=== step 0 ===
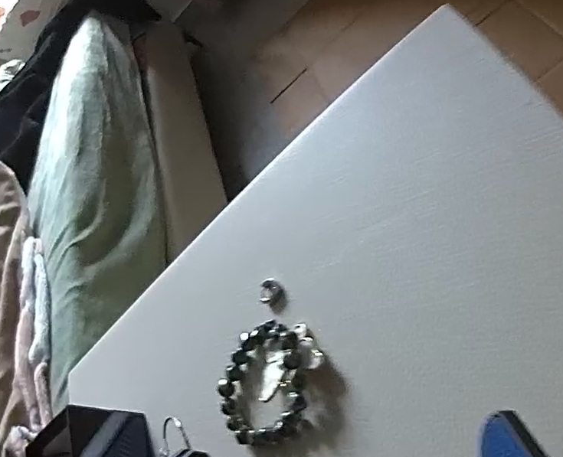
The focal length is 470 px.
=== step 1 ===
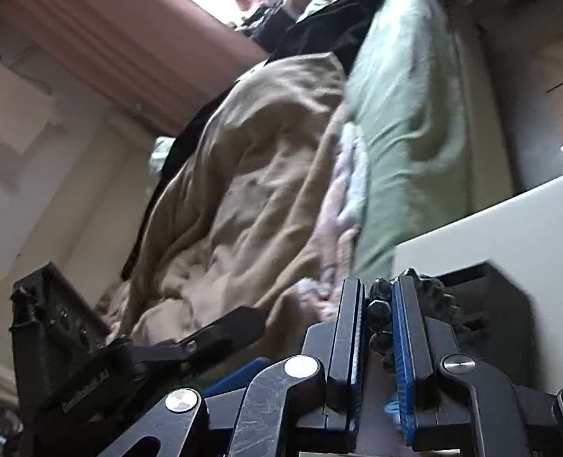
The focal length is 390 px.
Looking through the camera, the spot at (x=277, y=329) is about 41.2 centimetres away.
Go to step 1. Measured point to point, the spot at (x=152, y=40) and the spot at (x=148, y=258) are 135.6 centimetres apart.
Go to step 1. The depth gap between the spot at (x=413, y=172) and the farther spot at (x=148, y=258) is 46.0 centimetres.
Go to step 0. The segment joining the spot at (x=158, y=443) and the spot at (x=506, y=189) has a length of 25.2 centimetres.
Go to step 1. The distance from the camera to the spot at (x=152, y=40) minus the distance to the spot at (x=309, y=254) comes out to 132.2 centimetres.
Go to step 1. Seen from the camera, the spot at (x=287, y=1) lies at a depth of 154.4 centimetres.
